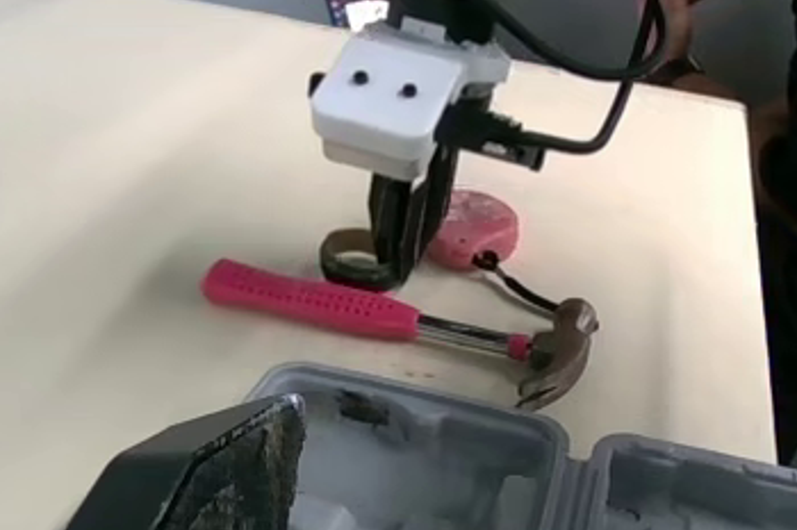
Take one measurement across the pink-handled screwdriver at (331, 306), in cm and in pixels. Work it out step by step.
Physical size ≈ 15.0 cm
Edge pixels: (206, 278), (528, 351)
Size in pixels = √((528 − 206)² + (351 − 278)²) = 330 px
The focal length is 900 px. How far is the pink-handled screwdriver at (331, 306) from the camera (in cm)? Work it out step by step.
Depth = focal length × physical size ÷ size in pixels = 900 × 15.0 ÷ 330 = 40.9 cm
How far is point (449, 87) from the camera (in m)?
0.334
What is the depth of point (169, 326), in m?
0.392
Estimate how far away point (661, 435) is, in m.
0.367
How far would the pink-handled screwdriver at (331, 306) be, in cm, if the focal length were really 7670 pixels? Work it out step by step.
Depth = focal length × physical size ÷ size in pixels = 7670 × 15.0 ÷ 330 = 348.6 cm
